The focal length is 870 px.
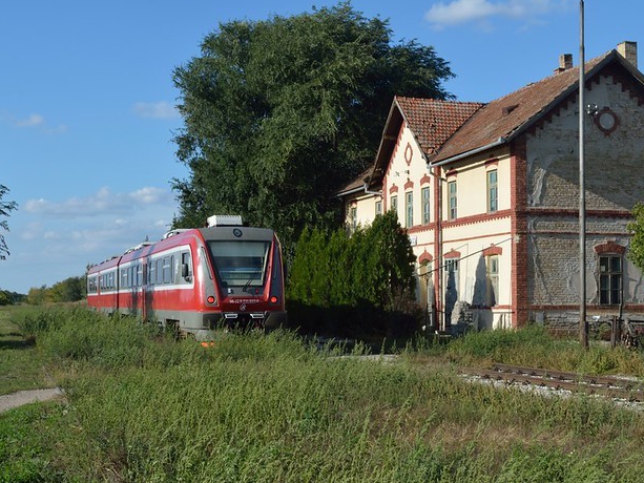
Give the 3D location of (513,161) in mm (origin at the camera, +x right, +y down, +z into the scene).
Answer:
(6225, -2617, 28334)

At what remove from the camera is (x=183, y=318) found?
22.1m

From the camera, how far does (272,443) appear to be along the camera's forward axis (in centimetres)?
781

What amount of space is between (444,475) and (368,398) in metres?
3.33

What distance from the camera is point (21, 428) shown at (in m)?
10.9

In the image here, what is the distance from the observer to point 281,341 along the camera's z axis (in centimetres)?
1642

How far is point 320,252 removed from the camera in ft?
108

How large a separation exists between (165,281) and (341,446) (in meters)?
17.7

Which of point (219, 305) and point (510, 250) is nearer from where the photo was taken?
point (219, 305)

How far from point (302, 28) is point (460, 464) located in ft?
132

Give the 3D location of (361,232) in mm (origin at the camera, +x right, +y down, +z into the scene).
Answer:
(1399, -314, 30468)

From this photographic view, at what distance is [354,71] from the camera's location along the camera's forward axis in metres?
43.3

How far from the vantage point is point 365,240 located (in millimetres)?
29486

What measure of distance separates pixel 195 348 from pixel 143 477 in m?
7.74

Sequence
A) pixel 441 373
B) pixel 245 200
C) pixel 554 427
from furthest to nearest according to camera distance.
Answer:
pixel 245 200
pixel 441 373
pixel 554 427

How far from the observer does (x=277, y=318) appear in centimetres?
2120

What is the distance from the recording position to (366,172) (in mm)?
41821

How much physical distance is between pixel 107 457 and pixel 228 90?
40434mm

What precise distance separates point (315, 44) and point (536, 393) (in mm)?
34620

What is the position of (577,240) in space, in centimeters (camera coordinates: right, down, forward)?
(856, -2, 2921)

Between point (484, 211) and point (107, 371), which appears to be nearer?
point (107, 371)

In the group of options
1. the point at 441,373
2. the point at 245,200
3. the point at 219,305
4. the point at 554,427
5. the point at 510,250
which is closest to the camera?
the point at 554,427
